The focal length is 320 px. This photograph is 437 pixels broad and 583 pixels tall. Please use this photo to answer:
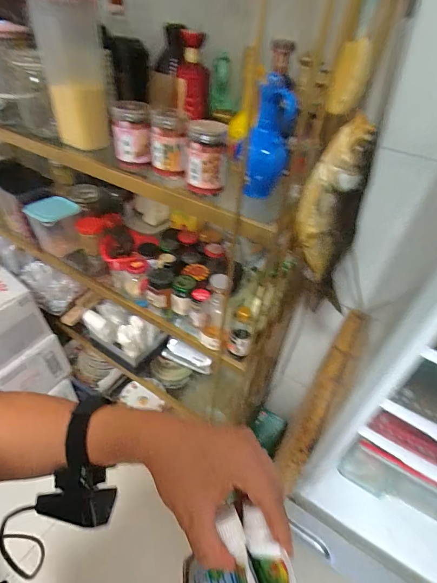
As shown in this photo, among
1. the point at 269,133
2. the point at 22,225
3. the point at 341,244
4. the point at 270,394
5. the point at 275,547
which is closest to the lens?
the point at 275,547

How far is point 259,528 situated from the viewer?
0.273 m

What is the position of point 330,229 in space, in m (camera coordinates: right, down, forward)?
(0.207, -0.114, 0.582)

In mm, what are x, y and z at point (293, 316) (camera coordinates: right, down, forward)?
(245, 82, 1033)

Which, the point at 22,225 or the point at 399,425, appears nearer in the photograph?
the point at 399,425

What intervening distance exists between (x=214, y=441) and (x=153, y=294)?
0.609 meters

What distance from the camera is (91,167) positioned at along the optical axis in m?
0.669

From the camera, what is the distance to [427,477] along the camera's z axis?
0.596 m

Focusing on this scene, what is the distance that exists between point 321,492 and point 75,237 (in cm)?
97.5

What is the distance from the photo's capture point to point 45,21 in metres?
0.666

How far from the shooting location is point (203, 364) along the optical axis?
1140 mm

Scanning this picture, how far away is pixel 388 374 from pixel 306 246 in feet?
0.983

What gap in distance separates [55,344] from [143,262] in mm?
658

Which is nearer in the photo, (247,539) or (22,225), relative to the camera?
(247,539)

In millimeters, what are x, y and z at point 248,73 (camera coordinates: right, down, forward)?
(65, -475, 687)

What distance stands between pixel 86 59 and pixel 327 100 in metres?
0.601

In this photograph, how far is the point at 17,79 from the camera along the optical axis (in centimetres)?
69.2

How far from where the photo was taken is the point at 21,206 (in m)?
0.980

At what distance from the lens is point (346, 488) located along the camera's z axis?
0.688 metres

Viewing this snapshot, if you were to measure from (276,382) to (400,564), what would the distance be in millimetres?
709

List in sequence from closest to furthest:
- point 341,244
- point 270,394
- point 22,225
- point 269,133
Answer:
point 269,133 < point 341,244 < point 22,225 < point 270,394

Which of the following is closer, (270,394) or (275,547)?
(275,547)

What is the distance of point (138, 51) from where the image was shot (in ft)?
2.553
